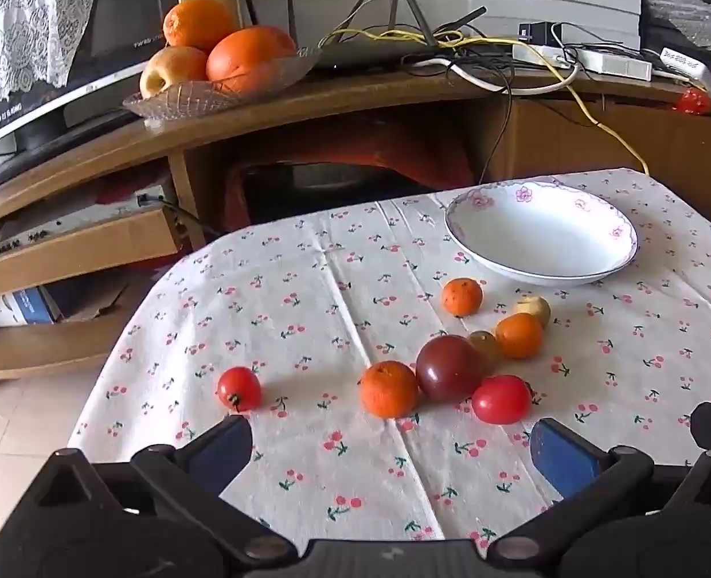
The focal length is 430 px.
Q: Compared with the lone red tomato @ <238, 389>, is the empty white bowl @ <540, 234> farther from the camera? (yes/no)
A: yes
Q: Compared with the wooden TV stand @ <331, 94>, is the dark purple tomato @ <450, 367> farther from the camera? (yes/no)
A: no
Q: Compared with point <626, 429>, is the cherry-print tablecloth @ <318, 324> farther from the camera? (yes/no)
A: yes
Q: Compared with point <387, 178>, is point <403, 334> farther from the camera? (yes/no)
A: no
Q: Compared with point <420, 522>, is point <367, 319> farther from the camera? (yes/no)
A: yes
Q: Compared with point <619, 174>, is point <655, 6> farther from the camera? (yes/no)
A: yes
